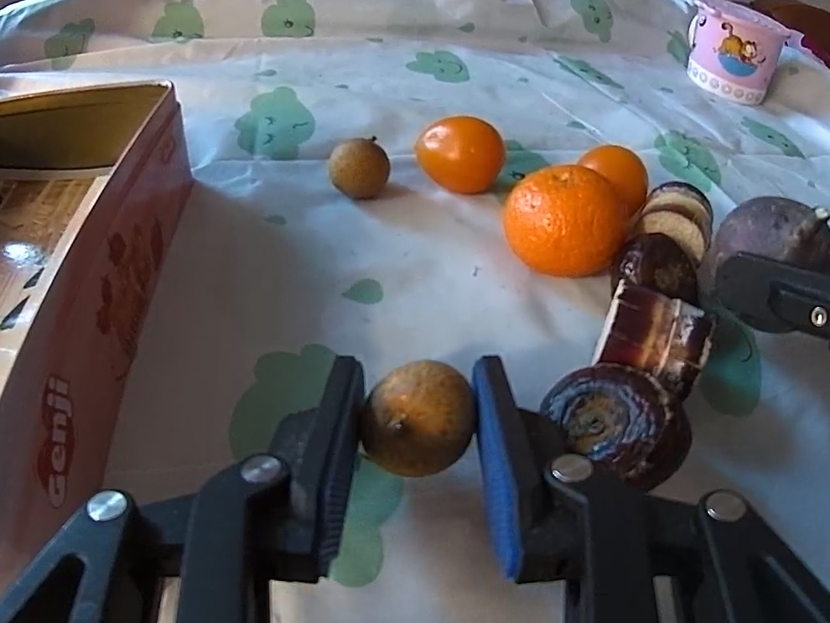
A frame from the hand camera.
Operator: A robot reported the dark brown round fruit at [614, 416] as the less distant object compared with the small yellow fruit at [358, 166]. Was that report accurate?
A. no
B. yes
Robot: B. yes
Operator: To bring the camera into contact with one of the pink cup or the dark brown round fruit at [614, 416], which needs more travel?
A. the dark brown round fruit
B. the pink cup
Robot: B. the pink cup
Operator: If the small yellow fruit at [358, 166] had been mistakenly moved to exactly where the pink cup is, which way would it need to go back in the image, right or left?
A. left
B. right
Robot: A. left
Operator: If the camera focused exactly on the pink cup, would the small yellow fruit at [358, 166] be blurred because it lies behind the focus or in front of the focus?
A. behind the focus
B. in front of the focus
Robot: B. in front of the focus
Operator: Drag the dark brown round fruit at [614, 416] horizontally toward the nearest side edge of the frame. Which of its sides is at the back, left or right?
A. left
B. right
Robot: A. left
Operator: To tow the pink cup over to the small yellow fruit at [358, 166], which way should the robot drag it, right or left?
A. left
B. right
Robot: A. left
